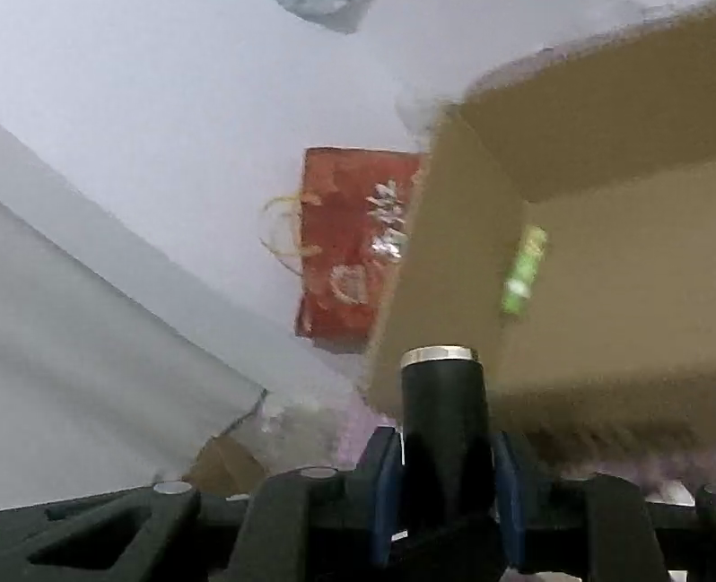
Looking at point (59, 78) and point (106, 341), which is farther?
point (106, 341)

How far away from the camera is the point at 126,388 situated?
1226 millimetres

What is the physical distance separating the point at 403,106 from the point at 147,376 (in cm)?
73.9

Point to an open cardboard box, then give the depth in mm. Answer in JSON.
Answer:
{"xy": [678, 283], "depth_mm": 371}

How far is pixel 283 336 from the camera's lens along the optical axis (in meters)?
1.096

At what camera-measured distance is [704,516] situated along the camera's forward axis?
0.260 ft

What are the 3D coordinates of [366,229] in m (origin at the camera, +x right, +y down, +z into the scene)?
(0.012, -0.089, 0.967)

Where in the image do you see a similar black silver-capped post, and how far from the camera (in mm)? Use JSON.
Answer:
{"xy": [445, 400], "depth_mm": 143}

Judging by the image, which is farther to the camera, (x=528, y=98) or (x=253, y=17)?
(x=253, y=17)

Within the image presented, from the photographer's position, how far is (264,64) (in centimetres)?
108.2

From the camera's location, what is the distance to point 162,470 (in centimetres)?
126.8

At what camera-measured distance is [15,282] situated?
1.090 m

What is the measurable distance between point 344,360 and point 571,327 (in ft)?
2.575

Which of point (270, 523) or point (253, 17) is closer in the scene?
point (270, 523)

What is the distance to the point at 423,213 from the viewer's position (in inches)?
15.37

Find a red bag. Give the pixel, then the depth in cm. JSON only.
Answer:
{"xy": [351, 247], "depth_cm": 94.5}

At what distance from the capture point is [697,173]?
1.320 feet

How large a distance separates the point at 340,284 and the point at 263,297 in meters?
0.187

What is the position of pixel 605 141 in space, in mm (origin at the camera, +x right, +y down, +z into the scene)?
(163, -101, 418)

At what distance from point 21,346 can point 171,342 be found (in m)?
0.309
